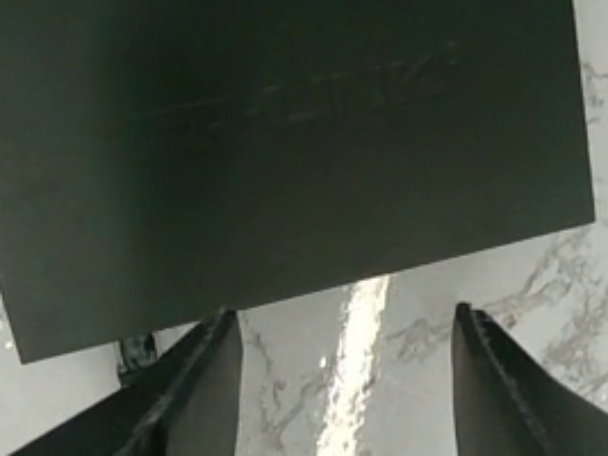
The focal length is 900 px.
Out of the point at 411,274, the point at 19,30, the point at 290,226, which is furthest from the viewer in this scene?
the point at 411,274

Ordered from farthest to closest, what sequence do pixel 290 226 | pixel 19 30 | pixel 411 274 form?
pixel 411 274 > pixel 290 226 > pixel 19 30

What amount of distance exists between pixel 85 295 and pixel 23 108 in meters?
0.047

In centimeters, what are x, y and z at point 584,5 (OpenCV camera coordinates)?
(8.3, -6.6, 25.9)

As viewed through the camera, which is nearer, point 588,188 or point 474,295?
point 588,188

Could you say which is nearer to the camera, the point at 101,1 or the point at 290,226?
the point at 101,1

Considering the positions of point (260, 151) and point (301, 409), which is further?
point (301, 409)

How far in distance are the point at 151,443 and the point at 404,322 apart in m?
0.183

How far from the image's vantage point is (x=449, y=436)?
28.2 centimetres

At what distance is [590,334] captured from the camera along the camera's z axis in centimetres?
28.4

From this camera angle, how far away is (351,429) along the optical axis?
0.901 ft

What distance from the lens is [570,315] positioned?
11.06 inches

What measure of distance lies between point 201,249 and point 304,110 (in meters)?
0.043

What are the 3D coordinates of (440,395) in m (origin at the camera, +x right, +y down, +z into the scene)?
(0.043, 0.052, 0.278)

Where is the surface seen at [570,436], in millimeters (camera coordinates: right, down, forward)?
(28, 22, 93)

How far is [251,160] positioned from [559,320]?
119 mm

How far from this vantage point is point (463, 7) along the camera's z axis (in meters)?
0.226

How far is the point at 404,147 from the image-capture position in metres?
0.231

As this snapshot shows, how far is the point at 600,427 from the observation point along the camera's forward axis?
0.313 ft

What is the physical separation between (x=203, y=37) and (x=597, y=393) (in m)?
0.173

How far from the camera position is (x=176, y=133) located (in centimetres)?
21.9

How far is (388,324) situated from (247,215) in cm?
6.7

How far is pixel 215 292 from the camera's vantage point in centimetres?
22.9
